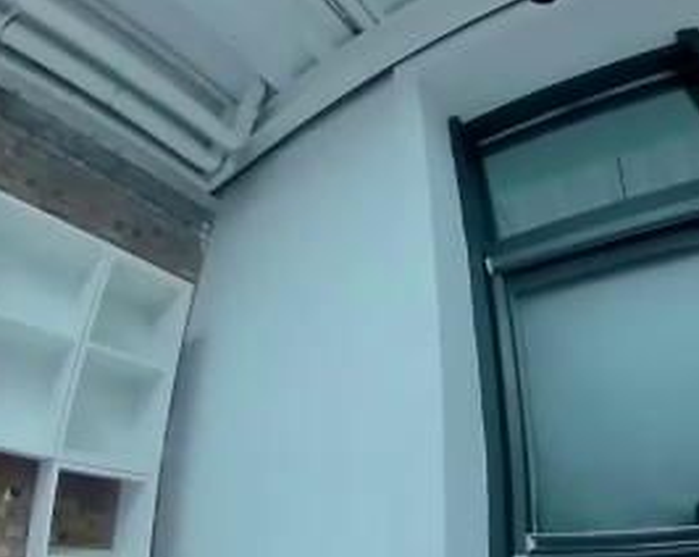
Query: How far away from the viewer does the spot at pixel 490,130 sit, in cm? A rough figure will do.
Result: 154 centimetres
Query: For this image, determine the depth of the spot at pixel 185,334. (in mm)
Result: 1671 millimetres
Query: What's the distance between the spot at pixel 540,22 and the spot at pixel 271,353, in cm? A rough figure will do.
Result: 143 centimetres
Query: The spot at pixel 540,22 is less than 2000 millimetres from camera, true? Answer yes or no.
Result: Yes
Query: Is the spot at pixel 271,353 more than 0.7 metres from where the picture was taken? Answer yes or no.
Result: Yes
